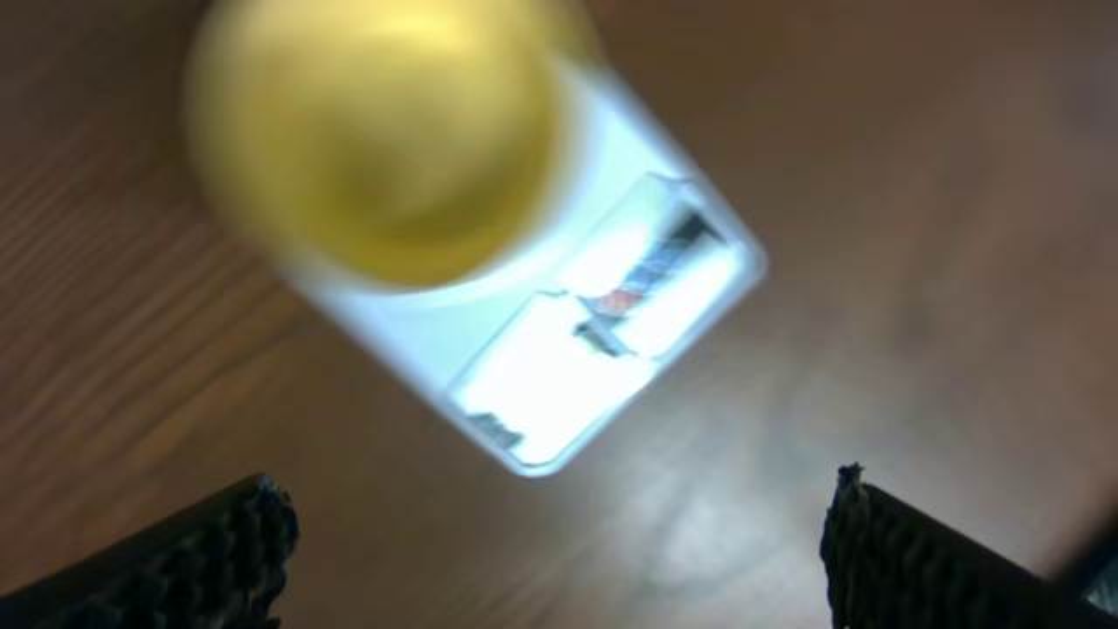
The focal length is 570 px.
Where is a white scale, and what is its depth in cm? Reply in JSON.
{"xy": [530, 346], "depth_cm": 26.0}
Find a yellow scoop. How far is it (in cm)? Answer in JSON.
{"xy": [378, 114], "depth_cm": 22.3}
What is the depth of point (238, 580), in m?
0.085
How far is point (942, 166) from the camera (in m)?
0.289
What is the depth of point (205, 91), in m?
0.261
